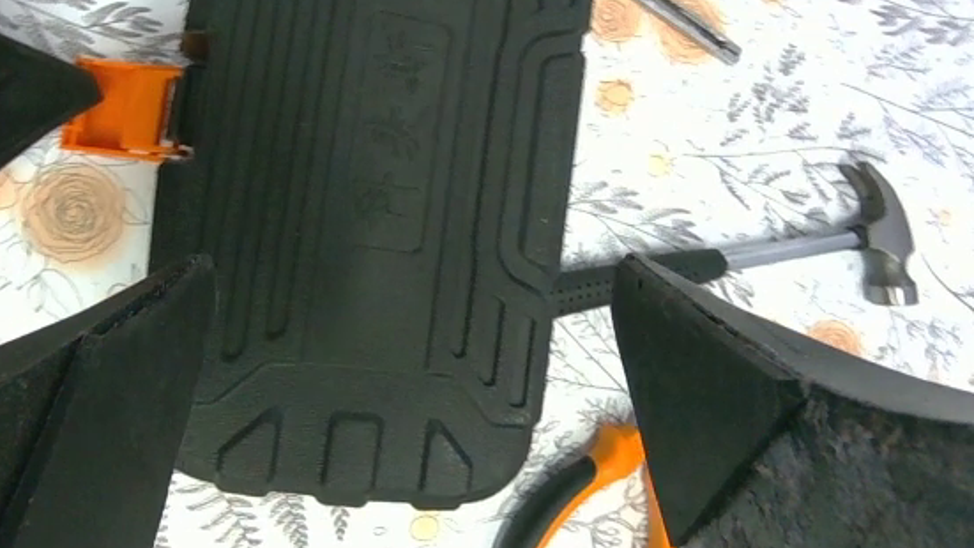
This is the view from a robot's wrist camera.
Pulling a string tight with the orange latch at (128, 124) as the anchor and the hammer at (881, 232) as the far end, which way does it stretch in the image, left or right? right
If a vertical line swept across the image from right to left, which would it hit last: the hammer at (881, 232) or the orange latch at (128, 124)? the orange latch
